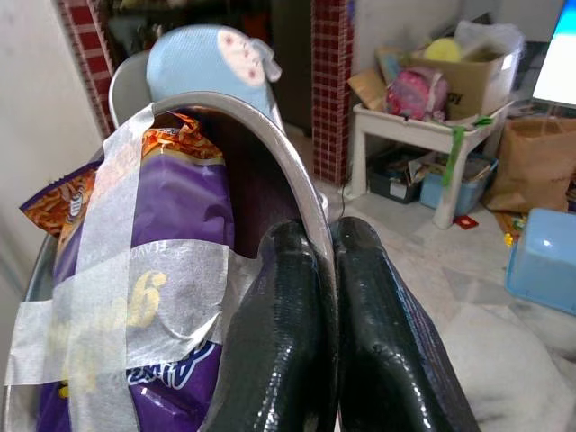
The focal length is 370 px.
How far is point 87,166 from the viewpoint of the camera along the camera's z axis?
152mm

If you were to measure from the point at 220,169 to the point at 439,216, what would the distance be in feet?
4.589

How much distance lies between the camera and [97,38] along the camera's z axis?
83.8cm

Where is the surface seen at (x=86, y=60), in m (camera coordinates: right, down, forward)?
(-0.467, -0.350, 0.844)

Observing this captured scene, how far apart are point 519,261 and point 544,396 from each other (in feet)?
1.198

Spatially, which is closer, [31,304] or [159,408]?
[159,408]

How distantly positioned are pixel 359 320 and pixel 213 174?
83 mm

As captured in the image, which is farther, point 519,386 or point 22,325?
point 519,386

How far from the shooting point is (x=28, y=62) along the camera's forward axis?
794mm

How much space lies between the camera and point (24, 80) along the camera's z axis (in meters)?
0.800

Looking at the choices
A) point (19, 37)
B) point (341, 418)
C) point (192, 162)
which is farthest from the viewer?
point (19, 37)

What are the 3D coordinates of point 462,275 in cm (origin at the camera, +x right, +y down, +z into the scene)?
(57.0, 21.1, 119.0)

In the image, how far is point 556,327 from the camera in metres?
1.009

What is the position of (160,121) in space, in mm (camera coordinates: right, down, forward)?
(-49, -34, 140)

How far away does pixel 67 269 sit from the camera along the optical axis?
0.130 m

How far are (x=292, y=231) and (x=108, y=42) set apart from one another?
0.971 meters

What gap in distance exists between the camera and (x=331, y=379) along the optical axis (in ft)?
0.225

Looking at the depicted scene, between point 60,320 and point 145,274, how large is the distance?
0.142ft

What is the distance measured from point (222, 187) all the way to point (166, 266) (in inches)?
1.37

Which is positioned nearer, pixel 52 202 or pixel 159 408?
pixel 159 408

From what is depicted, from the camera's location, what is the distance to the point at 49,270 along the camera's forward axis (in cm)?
16.2

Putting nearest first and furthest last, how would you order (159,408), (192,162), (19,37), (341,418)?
(341,418), (159,408), (192,162), (19,37)

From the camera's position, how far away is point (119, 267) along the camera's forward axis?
0.367 feet
